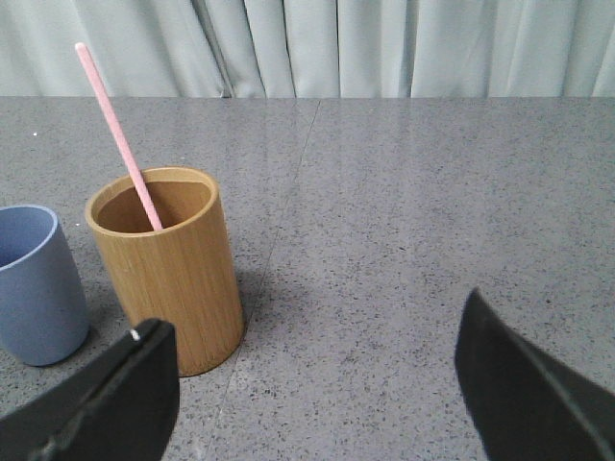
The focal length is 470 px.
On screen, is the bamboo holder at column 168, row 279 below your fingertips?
No
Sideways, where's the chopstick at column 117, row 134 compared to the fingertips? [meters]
0.128 meters to the left
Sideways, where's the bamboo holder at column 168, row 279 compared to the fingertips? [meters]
0.088 meters to the left
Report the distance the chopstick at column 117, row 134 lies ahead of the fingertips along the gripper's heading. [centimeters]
Around 21.4 centimeters
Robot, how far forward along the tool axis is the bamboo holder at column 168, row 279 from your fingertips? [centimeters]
Around 16.2 centimeters
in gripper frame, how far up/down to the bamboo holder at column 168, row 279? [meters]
0.066 meters down
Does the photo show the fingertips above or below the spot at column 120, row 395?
Above
